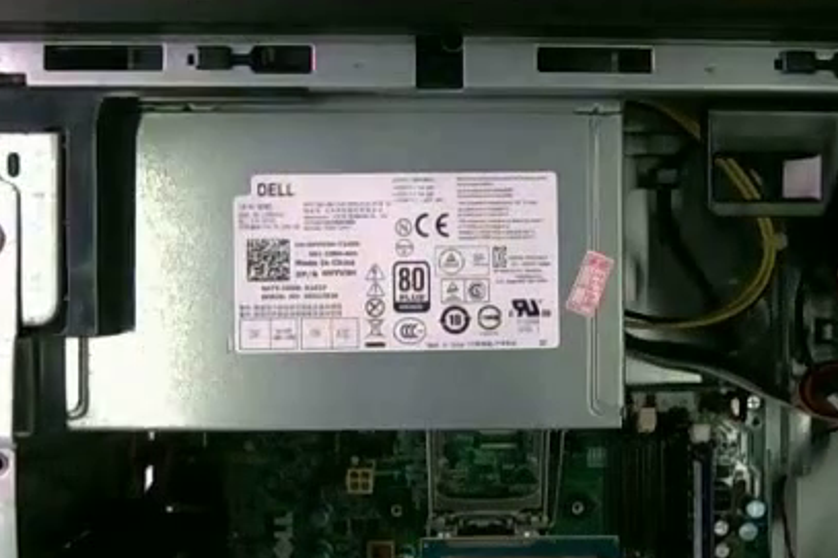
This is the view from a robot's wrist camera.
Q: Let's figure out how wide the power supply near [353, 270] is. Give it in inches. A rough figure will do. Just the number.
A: 4
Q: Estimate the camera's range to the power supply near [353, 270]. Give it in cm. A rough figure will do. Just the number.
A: 20
